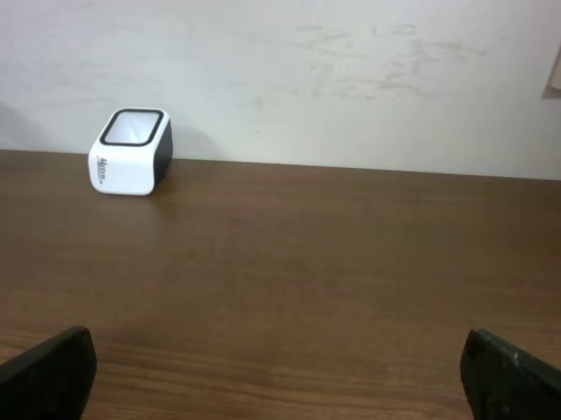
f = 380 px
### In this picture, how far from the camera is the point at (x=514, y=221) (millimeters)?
Estimated at 489 mm.

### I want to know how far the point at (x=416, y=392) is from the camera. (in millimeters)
Depth: 271 mm.

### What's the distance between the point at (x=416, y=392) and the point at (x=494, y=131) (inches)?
They're about 18.2 in apart.

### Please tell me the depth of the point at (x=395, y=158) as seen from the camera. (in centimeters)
61.6 cm or so.

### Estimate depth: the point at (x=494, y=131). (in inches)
Approximately 22.9 in.

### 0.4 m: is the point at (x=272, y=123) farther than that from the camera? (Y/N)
Y

